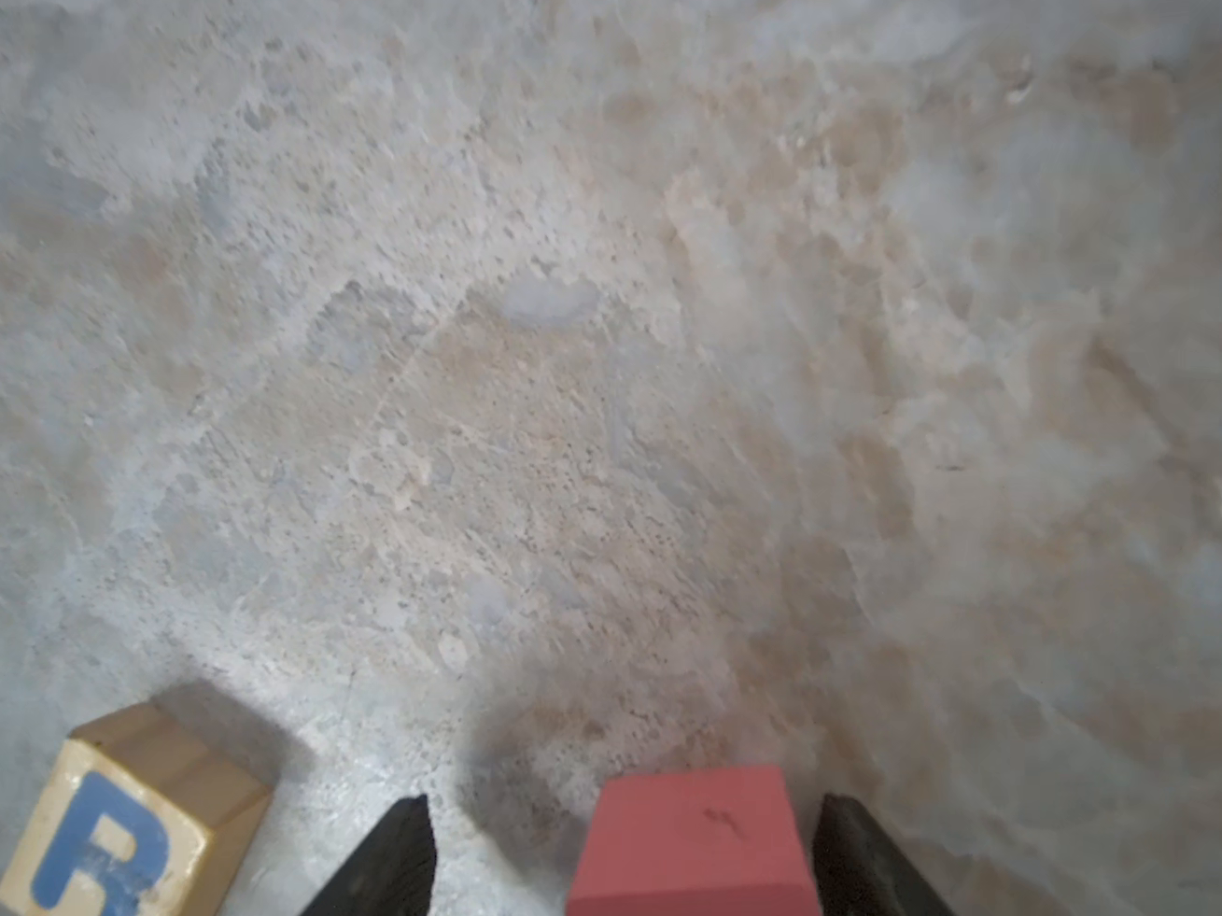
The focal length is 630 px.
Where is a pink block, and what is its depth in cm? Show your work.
Position in the image: (692, 910)
Edge pixels: (575, 880), (812, 880)
Span in pixels = 812 - 575 = 237 px
Real span: about 2.9 cm
Distance from the camera = focal length * real span / span in pixels = 630 * 2.9 / 237 = 7.7 cm
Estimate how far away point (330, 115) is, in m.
0.11
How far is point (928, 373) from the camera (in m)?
0.10
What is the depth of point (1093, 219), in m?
0.10
